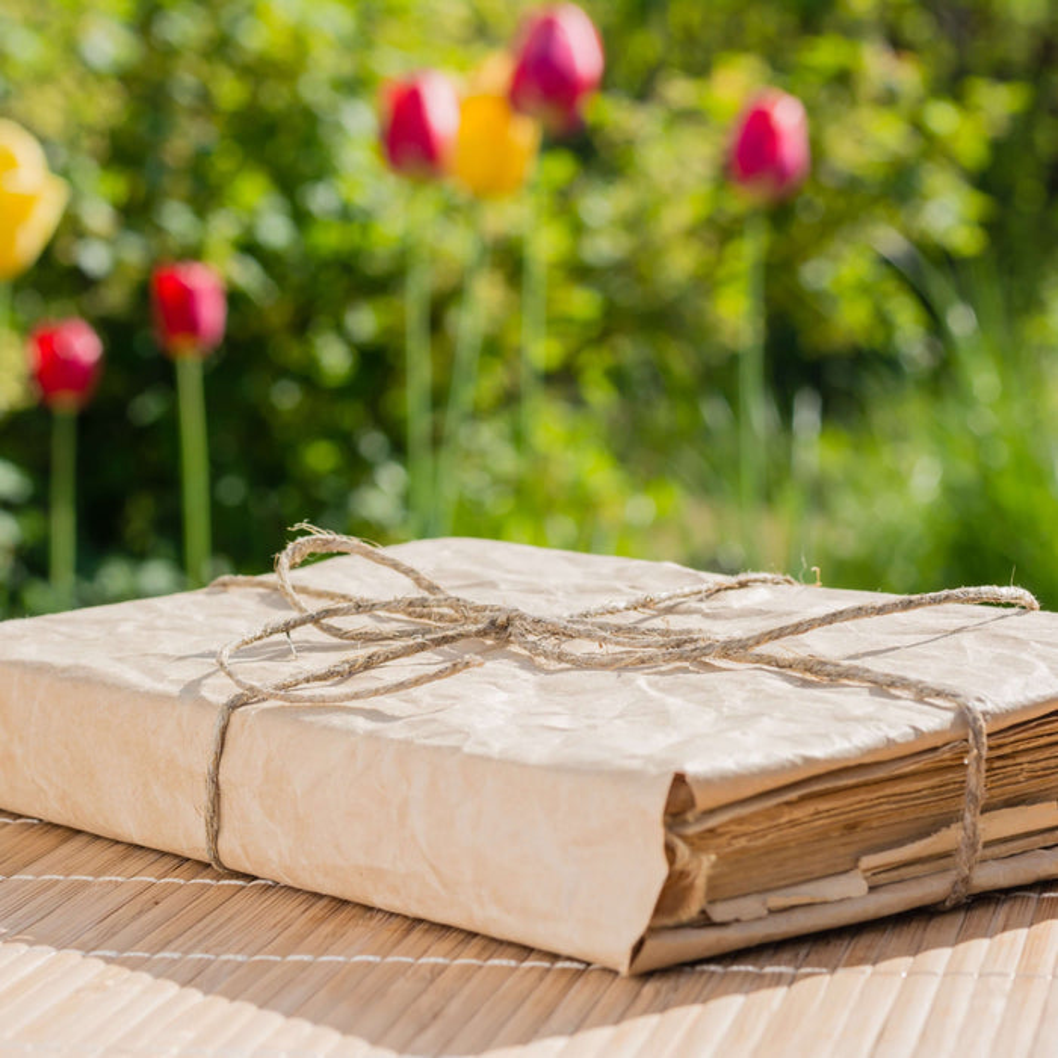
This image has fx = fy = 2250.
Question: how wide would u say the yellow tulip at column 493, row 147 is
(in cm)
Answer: I'd put it at 6.1 cm.

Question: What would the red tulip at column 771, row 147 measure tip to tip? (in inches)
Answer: It's 2.4 in long.

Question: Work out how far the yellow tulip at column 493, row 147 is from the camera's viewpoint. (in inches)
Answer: Approximately 52.1 in.

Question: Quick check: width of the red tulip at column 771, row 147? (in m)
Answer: It's about 0.043 m across.

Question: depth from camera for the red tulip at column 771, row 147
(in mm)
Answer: It's roughly 1292 mm from the lens.

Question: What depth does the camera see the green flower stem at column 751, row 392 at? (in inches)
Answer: Estimated at 57.5 in.

